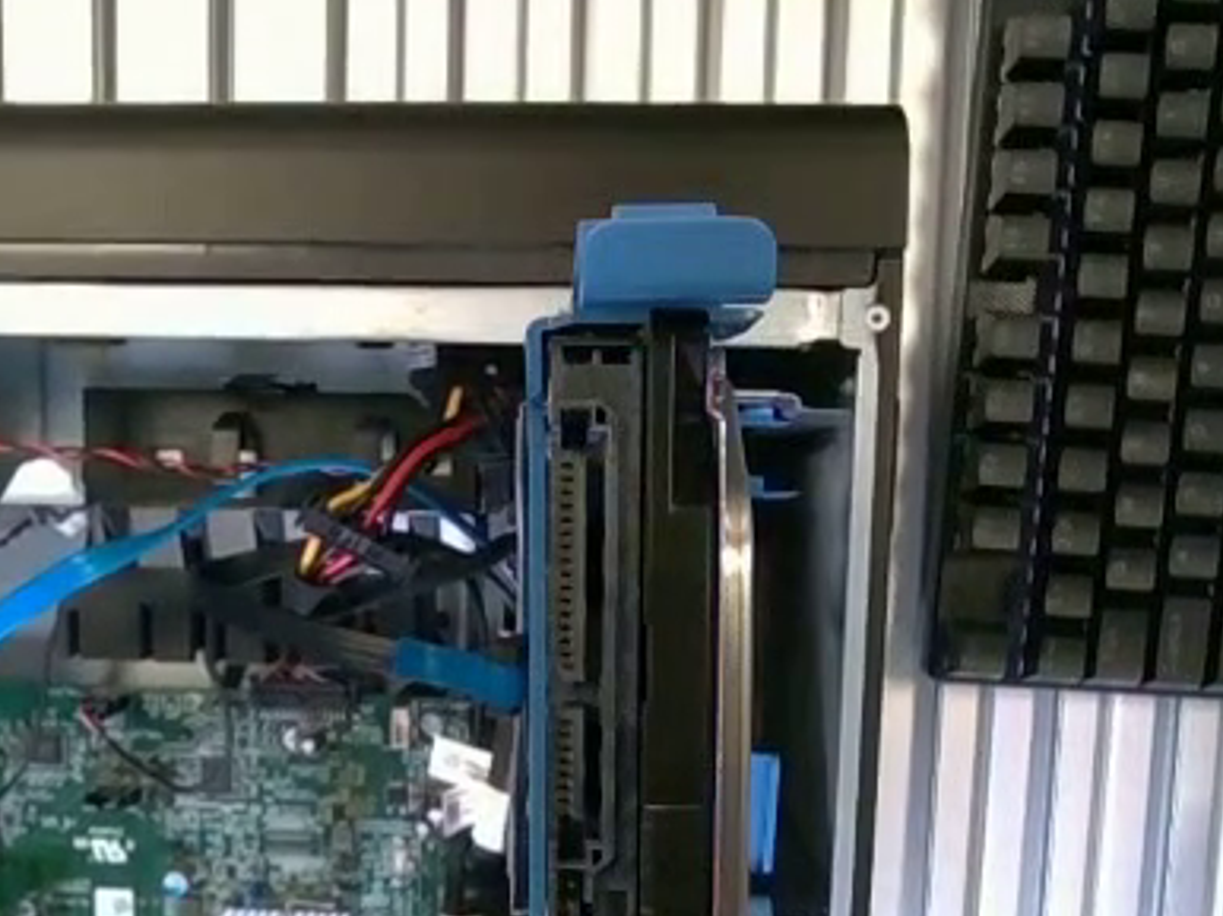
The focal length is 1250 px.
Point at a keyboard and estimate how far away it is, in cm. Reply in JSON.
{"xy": [1173, 277], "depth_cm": 37.1}
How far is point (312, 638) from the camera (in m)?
0.25
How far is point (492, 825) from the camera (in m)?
0.35
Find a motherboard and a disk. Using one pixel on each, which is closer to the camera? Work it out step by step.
Motherboard: at (49, 911), depth ≈ 42.8 cm
Disk: at (635, 689), depth ≈ 11.7 cm
Comparison: 11.7 < 42.8
Closer to the camera: disk
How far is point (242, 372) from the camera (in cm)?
31.4
